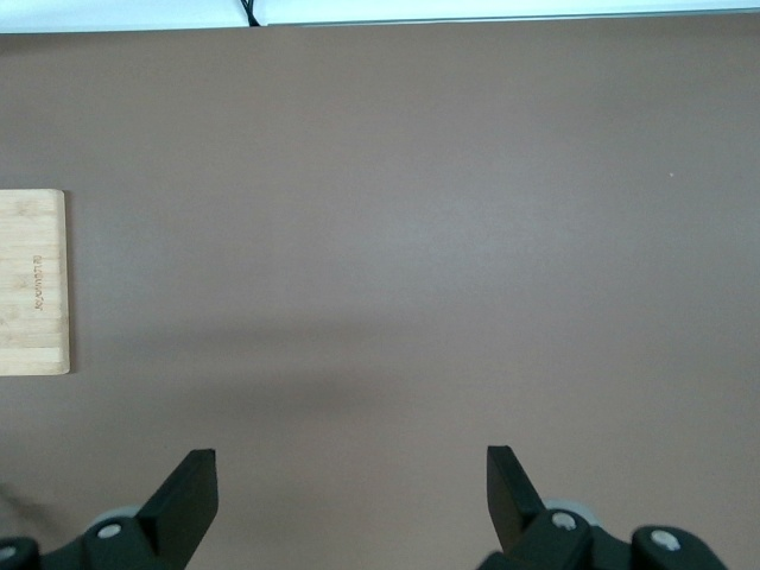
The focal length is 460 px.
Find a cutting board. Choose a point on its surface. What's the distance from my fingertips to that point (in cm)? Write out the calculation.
Where the fingertips would meet: pixel (352, 454), depth ≈ 16.4 cm
Cutting board: pixel (32, 214), depth ≈ 57.7 cm
Ahead = object depth − fingertip depth = 57.7 − 16.4 = 41.3 cm
Right of the fingertips ≈ -43.4 cm
Down from the fingertips ≈ -15.2 cm
Straight-line distance = √(ahead² + right² + down²) = √(41.3² + (-43.4)² + (-15.2)²) = 61.8 cm
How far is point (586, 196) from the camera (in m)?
0.589
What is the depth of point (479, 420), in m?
0.600
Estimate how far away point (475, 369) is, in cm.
59.8
